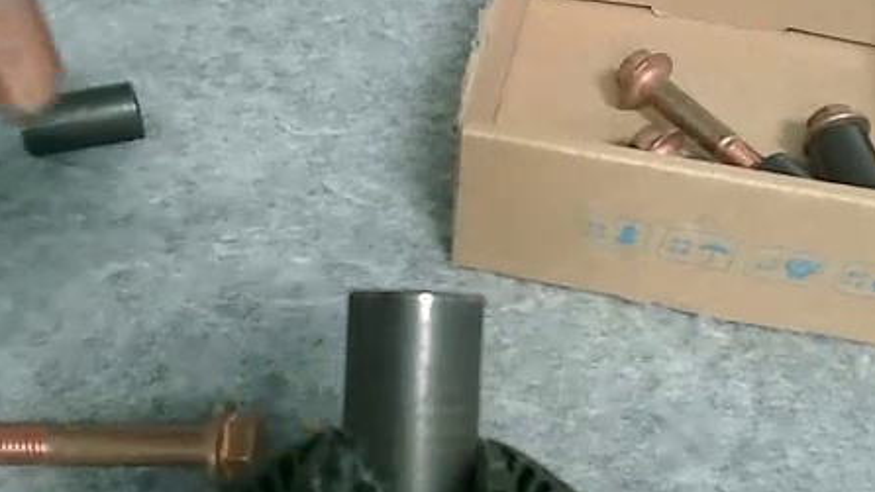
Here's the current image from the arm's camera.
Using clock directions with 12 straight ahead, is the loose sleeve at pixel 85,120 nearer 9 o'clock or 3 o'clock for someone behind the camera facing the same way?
9 o'clock
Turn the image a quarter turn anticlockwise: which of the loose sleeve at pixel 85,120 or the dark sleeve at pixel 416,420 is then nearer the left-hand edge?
The loose sleeve
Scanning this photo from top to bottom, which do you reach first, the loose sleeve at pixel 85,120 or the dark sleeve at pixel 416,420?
The loose sleeve
